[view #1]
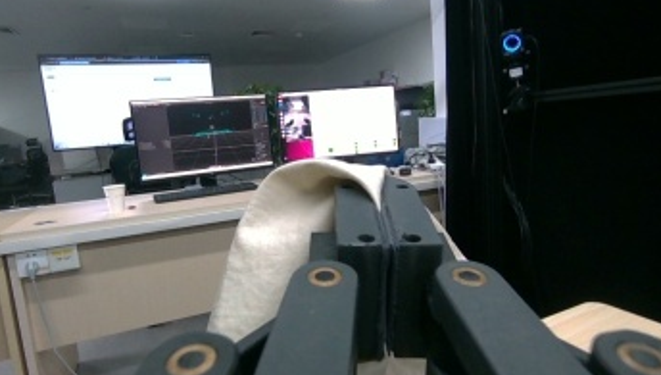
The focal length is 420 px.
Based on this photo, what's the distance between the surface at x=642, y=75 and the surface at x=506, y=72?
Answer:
approx 0.41 m
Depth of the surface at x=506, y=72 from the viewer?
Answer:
It's 1.44 m away.
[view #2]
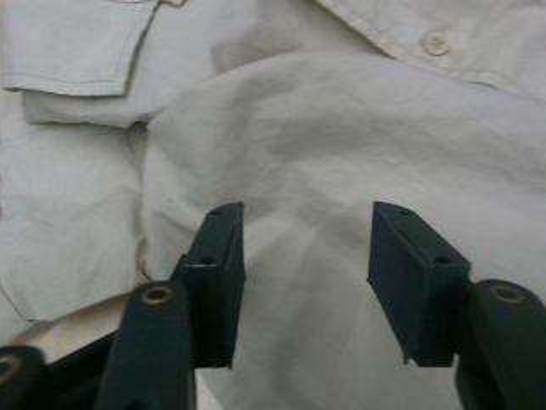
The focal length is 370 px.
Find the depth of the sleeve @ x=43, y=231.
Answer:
0.15 m or so.
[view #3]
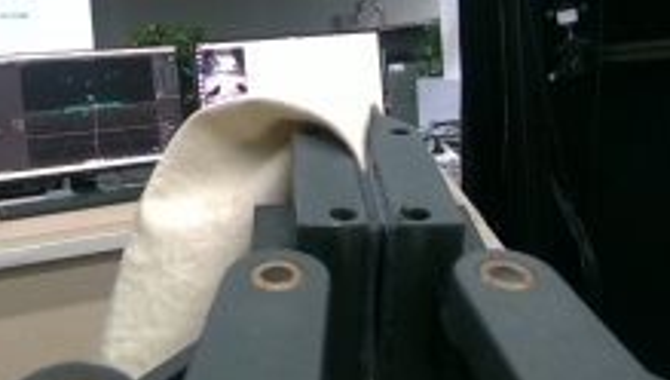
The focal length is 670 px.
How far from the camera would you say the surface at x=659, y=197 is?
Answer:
1.42 m.
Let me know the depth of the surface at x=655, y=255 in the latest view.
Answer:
Depth: 1.45 m.
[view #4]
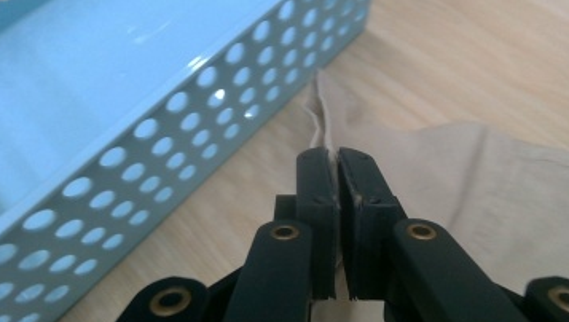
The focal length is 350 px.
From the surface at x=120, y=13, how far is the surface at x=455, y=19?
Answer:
About 0.23 m apart.
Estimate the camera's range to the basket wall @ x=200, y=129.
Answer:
It's 0.15 m away.
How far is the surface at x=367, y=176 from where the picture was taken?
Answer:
Around 0.09 m.
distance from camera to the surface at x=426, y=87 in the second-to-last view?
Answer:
Around 2.96 m.
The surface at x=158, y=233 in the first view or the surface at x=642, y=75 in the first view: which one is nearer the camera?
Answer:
The surface at x=642, y=75 in the first view is closer to the camera.
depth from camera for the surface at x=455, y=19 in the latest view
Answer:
Estimated at 0.22 m.
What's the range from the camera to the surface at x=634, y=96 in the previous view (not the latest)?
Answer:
Somewhere near 1.43 m.
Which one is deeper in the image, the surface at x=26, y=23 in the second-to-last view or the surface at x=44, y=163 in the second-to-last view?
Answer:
The surface at x=26, y=23 in the second-to-last view, I'd say.
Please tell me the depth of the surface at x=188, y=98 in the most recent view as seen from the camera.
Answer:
The camera is 0.13 m from the surface at x=188, y=98 in the most recent view.
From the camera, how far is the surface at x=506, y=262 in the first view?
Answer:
The camera is 1.55 m from the surface at x=506, y=262 in the first view.
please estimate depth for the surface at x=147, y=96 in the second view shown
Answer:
That's 0.16 m.
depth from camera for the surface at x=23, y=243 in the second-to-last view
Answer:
Depth: 1.45 m.
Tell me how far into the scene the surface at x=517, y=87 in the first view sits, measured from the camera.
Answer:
Looks like 1.42 m.
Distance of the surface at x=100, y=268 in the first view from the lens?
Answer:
Roughly 1.44 m.
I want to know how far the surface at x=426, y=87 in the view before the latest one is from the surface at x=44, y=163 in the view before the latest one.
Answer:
I'd say 1.70 m.
